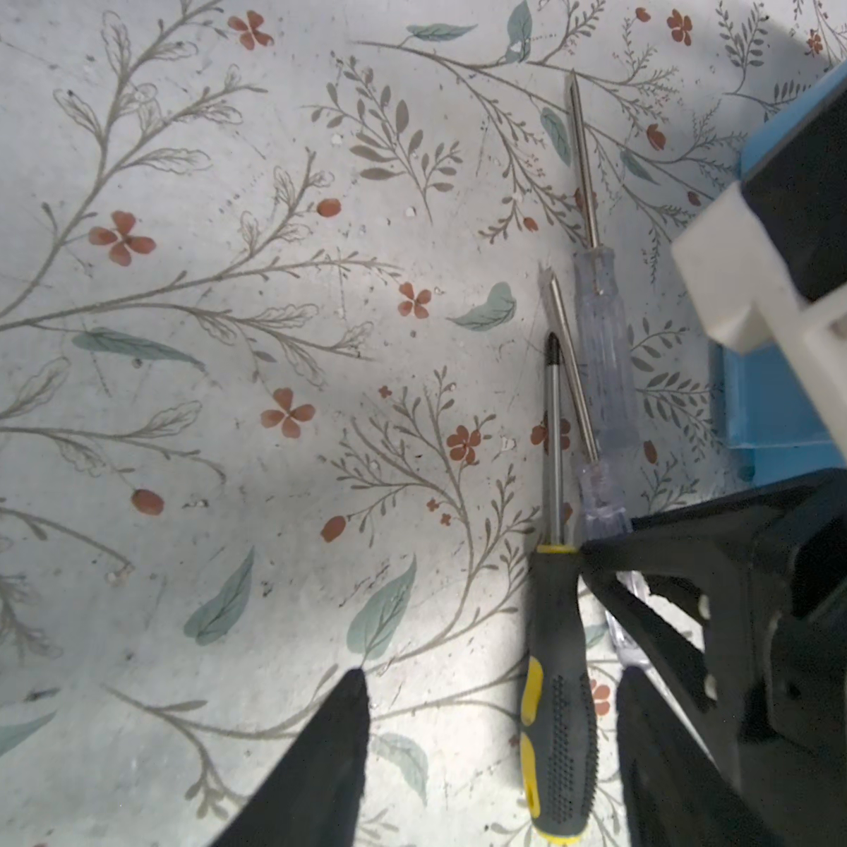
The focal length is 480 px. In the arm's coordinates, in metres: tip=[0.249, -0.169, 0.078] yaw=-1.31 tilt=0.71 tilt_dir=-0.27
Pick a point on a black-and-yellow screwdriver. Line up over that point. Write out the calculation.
Black-and-yellow screwdriver: pixel (558, 742)
Spot straight below the gripper: (405, 618)
Error right in the image ≈ 0.044 m
Error up in the image ≈ -0.034 m
Image right, in the arm's axes = (cos(yaw), sin(yaw)) = (cos(-1.31), sin(-1.31)) = (0.258, -0.966)
Image up, in the arm's axes = (-sin(yaw), cos(yaw)) = (0.966, 0.258)
Move = error right * image right + error up * image up = 0.044 * (0.258, -0.966) + (-0.034) * (0.966, 0.258) = (-0.021, -0.051) m
New position = tip + move = (0.249, -0.169) + (-0.021, -0.051) = (0.228, -0.220) m
Length of the move = sqrt((-0.021)^2 + (-0.051)^2) = 0.055 m
Already lined up (within 0.02 m)? 0.055 >= 0.02, so no
